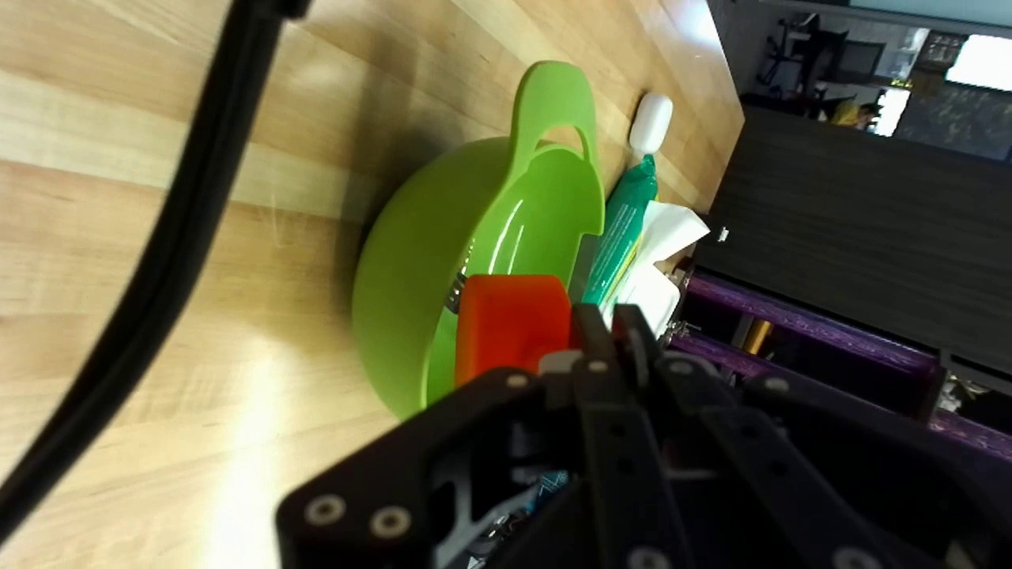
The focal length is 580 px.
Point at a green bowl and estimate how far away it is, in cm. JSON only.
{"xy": [444, 216], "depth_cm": 26.4}
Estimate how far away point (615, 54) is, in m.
0.514
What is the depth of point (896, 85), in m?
4.562
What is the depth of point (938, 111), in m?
4.550
